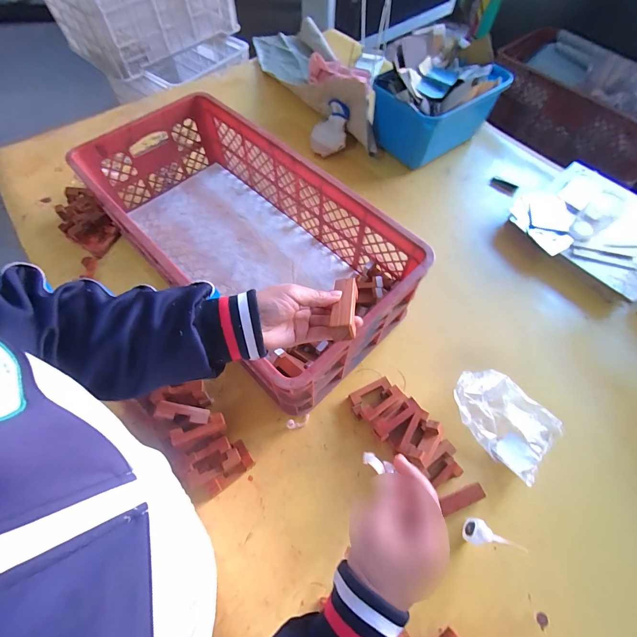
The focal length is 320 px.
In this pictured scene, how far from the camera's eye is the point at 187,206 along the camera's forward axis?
767 millimetres

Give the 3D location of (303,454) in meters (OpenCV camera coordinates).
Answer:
(-0.024, 0.228, 0.534)

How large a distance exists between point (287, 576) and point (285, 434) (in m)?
0.19

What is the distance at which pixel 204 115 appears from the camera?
0.72 meters

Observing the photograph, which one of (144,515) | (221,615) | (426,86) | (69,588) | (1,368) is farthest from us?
(426,86)

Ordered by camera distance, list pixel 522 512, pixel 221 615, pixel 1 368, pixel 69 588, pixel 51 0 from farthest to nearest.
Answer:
pixel 51 0 > pixel 522 512 > pixel 221 615 > pixel 1 368 > pixel 69 588

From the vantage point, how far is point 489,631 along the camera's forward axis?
0.43 metres

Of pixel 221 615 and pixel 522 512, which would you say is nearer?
pixel 221 615

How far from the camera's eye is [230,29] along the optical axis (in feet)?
4.21

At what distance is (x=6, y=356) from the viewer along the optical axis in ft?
0.64

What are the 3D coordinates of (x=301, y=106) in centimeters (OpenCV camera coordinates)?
(-5.0, -61.2, 92.3)

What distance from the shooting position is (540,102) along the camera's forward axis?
3.530 feet

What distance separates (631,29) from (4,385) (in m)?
1.89

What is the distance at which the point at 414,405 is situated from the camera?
1.685 ft

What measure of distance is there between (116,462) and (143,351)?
0.330ft

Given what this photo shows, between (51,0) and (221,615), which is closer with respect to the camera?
(221,615)

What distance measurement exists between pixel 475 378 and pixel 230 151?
729 millimetres

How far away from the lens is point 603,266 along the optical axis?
2.171 ft

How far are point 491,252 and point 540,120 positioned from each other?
0.77m

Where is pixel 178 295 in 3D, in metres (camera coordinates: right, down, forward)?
(-0.137, -0.023, 0.315)

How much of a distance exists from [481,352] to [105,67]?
157.7 centimetres

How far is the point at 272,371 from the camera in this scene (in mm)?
409

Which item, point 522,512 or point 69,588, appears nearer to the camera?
point 69,588
